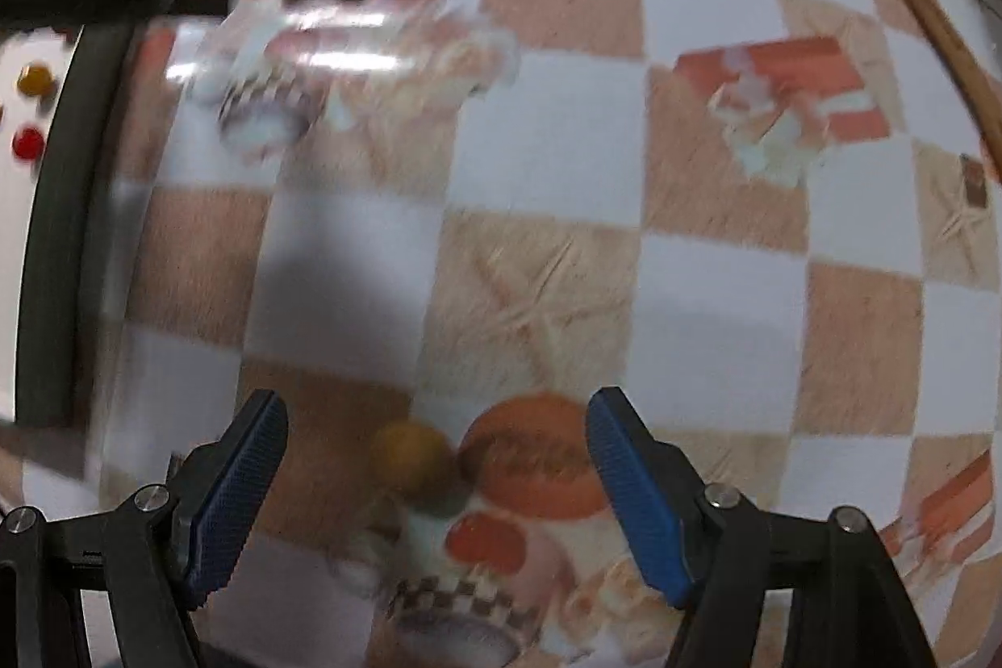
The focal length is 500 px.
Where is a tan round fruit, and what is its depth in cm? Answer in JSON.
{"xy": [413, 459], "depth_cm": 13.6}
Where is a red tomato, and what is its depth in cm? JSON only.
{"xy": [485, 539], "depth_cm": 14.2}
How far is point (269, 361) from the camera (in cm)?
16.9
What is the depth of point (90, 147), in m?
0.197
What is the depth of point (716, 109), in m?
0.154
